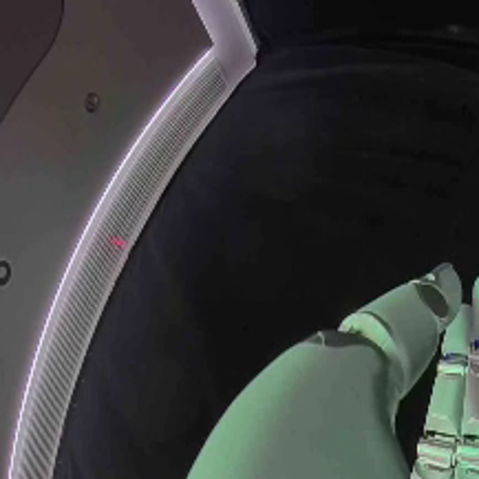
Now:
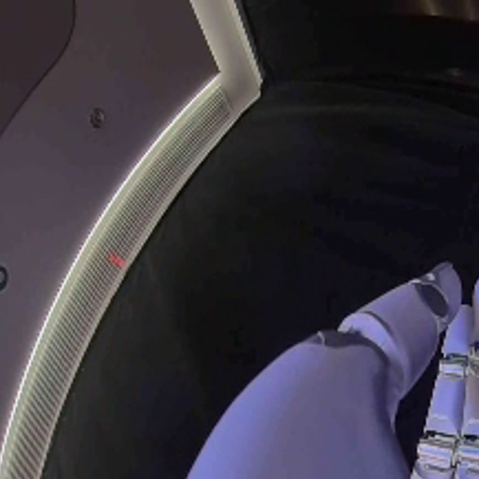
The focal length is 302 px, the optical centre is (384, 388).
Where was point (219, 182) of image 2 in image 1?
[219, 154]
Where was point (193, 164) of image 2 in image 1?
[191, 139]
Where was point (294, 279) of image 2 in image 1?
[300, 243]
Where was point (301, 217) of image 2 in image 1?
[304, 181]
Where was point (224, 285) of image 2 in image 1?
[229, 255]
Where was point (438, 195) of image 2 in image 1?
[442, 152]
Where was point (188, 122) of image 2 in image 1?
[184, 98]
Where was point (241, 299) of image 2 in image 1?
[247, 267]
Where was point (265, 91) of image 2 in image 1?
[261, 60]
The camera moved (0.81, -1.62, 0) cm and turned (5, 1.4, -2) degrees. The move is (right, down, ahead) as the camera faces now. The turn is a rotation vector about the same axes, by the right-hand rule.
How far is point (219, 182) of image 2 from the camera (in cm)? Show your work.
In image 1: (219, 154)
Lens distortion: too large to triangulate
Estimated depth ≈ 101.8 cm
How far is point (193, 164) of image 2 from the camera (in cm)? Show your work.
In image 1: (191, 139)
Lens distortion: too large to triangulate
Estimated depth ≈ 110.3 cm
